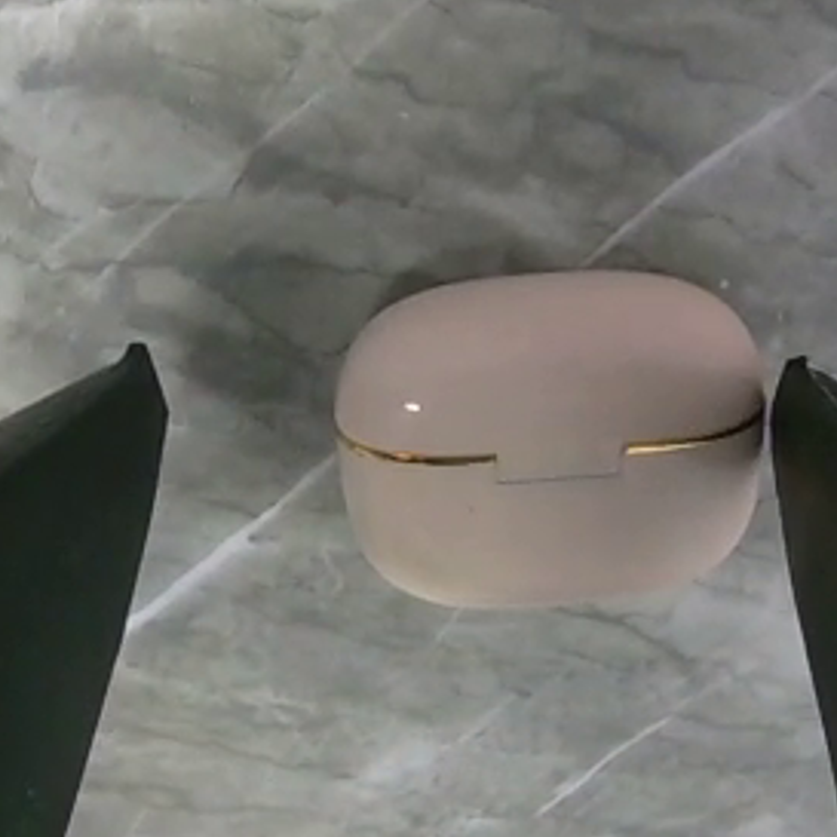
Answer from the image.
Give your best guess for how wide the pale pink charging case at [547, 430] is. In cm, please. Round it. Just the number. 5
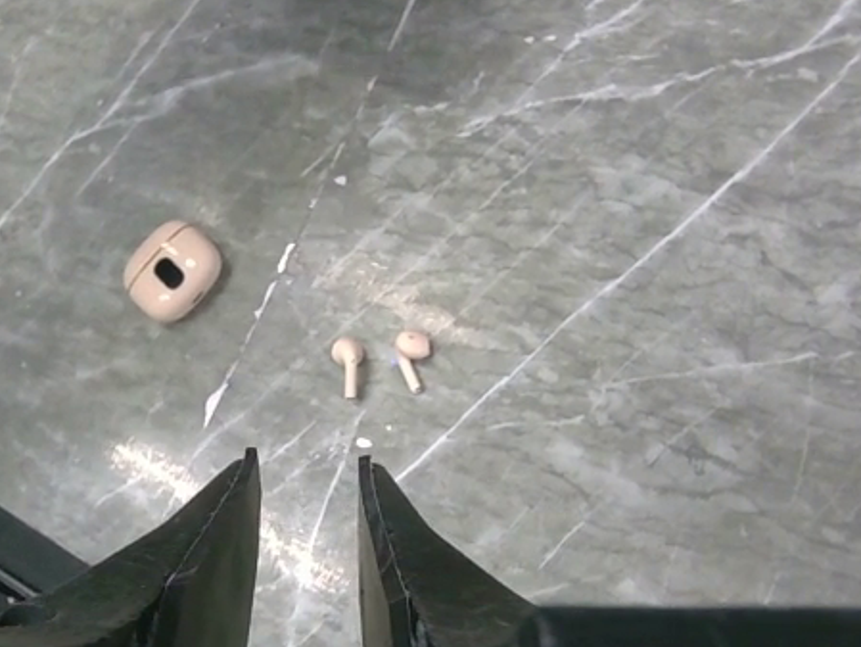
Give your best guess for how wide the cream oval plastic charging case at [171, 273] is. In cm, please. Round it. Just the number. 5
